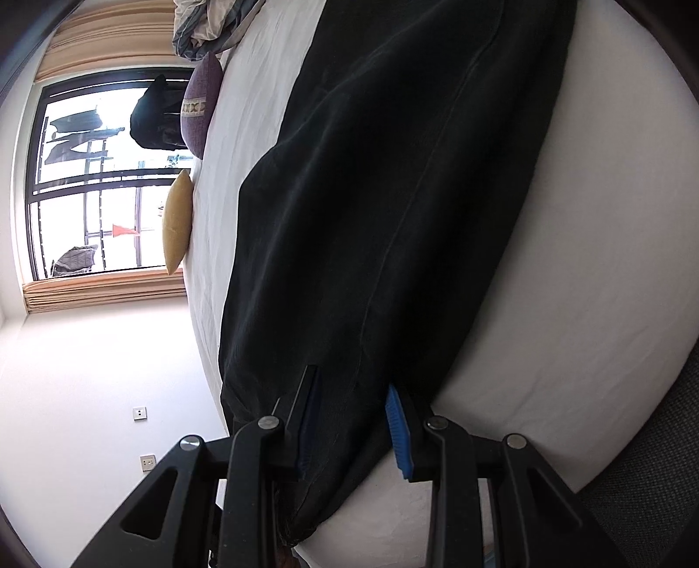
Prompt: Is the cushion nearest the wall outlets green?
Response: No, that cushion is yellow.

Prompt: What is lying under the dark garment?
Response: A white sheet

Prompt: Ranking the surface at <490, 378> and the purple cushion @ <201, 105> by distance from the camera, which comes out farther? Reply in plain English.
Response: Between the surface at <490, 378> and the purple cushion @ <201, 105>, the object deeper in the scene is the purple cushion @ <201, 105>.

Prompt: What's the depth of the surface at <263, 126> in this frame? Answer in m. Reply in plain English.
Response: Measured from the camera, the surface at <263, 126> is 0.247 m away.

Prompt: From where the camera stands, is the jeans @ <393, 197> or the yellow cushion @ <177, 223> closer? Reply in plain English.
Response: The jeans @ <393, 197> and the yellow cushion @ <177, 223> differ in depth, and the closer of them is the jeans.

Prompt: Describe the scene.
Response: The view is turned sideways, showing a gripper at a black garment spread over a white sheet. Cushions and some bunched fabric lie at the far edge. Beyond them are a bright window with tan curtains and a white wall with two outlets or switches.

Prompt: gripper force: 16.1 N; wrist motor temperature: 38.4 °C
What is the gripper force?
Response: The gripper force is 16.1 N.

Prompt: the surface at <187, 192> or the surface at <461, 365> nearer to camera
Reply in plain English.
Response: Looking at the surface at <187, 192> and the surface at <461, 365>, what sits nearer the lens is the surface at <461, 365>.

